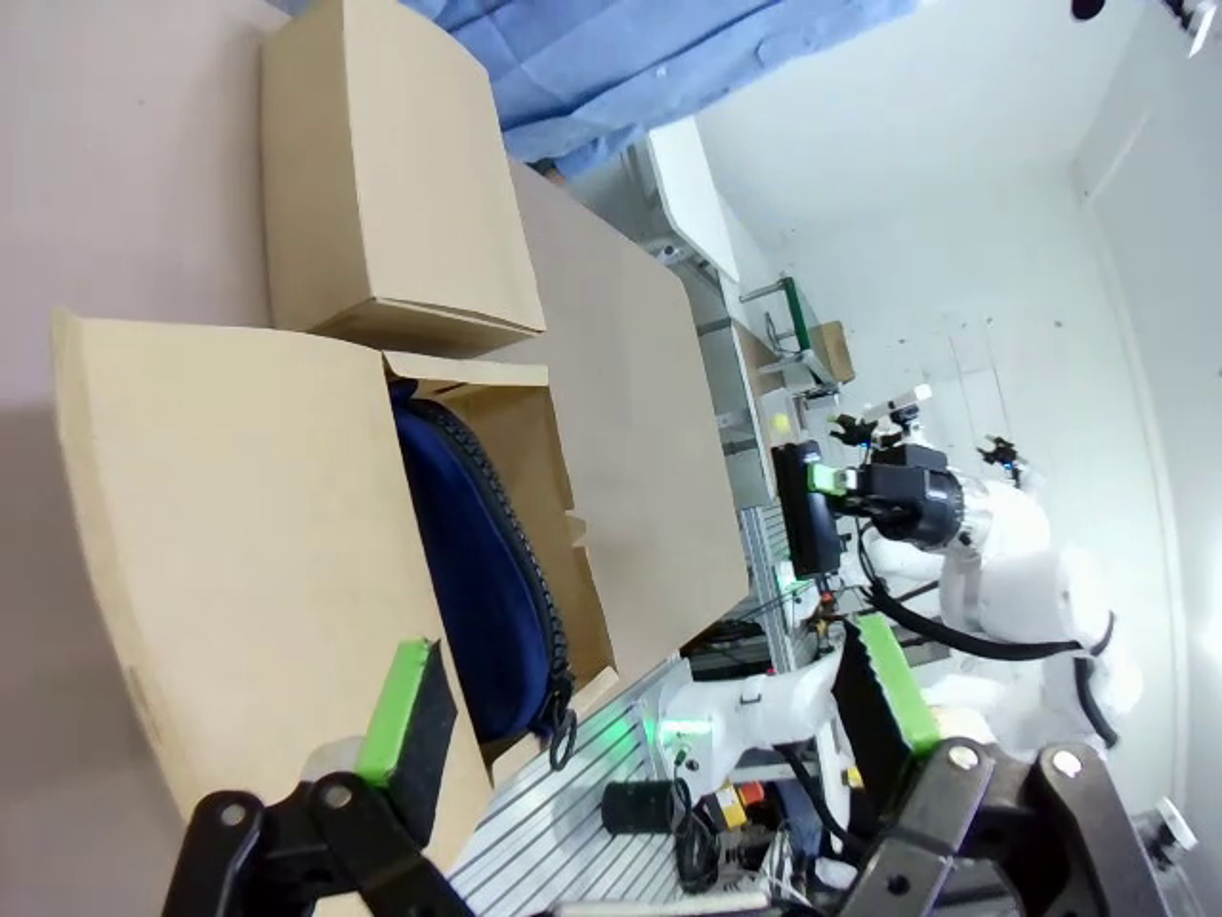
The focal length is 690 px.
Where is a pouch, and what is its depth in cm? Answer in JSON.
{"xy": [480, 575], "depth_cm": 37.0}
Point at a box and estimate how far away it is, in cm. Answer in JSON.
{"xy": [231, 497], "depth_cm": 22.0}
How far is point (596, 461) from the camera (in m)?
0.76
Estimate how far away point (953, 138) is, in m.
2.72
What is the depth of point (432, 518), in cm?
37.5
